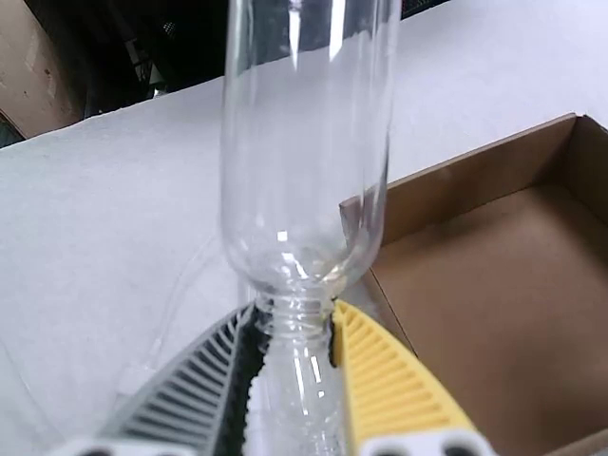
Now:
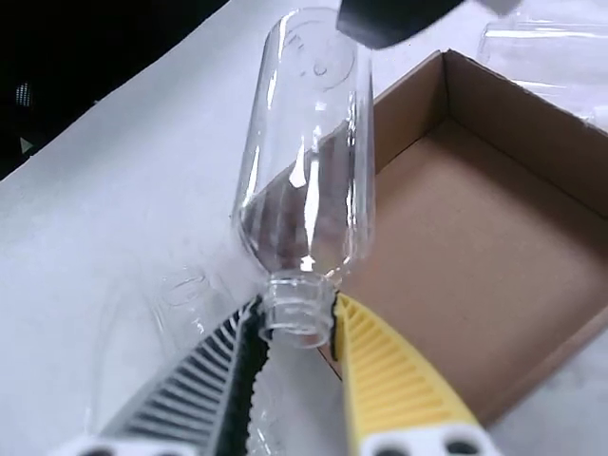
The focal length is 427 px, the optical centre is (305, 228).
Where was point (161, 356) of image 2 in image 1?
hidden
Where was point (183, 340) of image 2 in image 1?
hidden
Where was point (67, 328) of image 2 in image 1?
[160, 259]
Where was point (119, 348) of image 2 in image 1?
[202, 297]
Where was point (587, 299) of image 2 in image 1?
out of view
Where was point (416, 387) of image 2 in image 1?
on the gripper
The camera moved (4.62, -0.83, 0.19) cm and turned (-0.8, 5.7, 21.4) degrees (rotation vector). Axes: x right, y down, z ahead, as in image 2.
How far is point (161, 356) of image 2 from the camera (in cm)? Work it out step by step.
Match in image 1: hidden, so can't triangulate
Estimated depth ≈ 27.1 cm
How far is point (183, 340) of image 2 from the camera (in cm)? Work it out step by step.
Match in image 1: hidden, so can't triangulate
Estimated depth ≈ 27.2 cm
